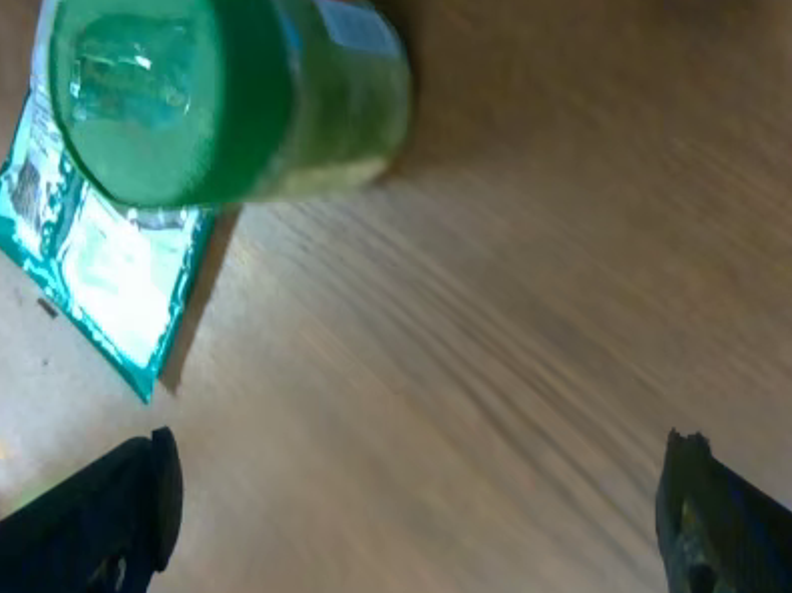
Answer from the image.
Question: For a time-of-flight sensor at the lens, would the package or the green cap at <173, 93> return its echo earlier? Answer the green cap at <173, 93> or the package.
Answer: The green cap.

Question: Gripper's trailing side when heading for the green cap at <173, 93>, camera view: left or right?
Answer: Right.

